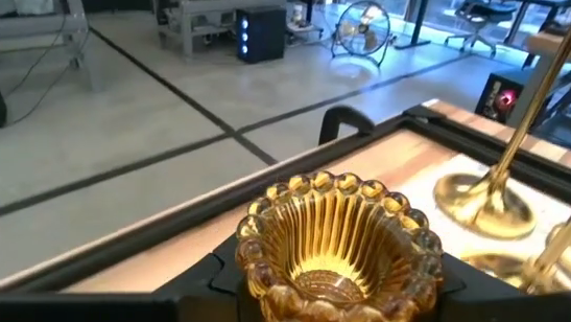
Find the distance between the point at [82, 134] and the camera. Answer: 84.2 in
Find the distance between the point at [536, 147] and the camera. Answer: 24.6 in
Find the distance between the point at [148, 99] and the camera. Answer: 103.2 in
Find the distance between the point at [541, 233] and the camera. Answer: 9.0 in
